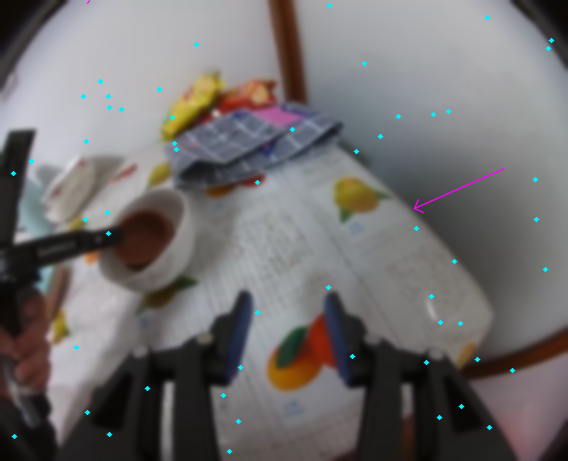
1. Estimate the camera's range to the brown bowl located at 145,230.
Looks like 0.203 m.
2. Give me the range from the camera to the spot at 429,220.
I'd estimate 0.355 m.
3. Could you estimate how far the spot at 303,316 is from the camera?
Depth: 0.176 m.
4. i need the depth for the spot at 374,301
The camera is 0.171 m from the spot at 374,301.
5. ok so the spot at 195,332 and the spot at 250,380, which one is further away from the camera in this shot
Probably the spot at 195,332.
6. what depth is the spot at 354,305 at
About 0.172 m from the camera.
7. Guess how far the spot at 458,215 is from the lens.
0.279 m or so.
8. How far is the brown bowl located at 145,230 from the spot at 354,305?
About 0.223 m apart.
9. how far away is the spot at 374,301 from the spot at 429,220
Just about 0.284 m.
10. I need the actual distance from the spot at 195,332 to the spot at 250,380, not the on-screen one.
That's roughly 0.068 m.
